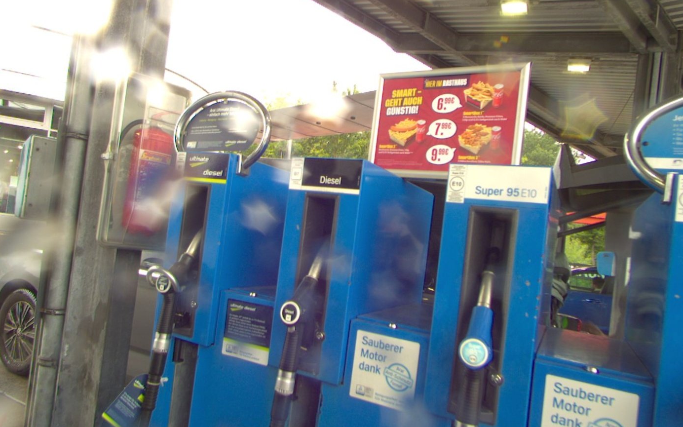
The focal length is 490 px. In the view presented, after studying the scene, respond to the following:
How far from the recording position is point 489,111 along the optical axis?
128 centimetres

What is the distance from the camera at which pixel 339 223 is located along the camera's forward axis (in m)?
1.26

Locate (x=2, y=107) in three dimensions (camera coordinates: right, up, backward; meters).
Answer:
(-10.57, 3.19, -14.28)

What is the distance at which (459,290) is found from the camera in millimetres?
2390

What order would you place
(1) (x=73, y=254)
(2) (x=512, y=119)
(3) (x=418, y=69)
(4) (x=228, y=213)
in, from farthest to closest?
1. (1) (x=73, y=254)
2. (3) (x=418, y=69)
3. (4) (x=228, y=213)
4. (2) (x=512, y=119)

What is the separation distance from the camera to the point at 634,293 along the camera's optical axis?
4.19 feet

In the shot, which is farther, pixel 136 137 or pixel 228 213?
pixel 136 137

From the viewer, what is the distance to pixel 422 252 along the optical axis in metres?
1.65

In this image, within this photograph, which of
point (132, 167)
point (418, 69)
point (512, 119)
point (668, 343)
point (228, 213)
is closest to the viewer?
point (512, 119)

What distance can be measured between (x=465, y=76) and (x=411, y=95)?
0.48 ft

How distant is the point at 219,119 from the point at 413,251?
2.33 ft

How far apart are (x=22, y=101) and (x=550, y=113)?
48.4 ft

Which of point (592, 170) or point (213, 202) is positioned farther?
point (592, 170)

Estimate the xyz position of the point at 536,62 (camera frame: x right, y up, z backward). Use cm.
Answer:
(48, 36, -126)

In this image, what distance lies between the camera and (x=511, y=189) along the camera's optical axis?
1256mm

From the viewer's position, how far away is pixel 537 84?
1.30 metres

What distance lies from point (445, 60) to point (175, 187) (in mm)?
900

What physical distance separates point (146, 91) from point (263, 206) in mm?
789

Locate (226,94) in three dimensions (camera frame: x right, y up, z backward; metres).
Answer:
(-0.34, 0.34, -1.43)

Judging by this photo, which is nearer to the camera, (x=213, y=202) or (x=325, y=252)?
(x=213, y=202)

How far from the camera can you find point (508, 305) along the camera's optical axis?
2265mm

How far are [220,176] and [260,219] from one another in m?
0.17

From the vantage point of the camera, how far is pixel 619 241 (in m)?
2.73
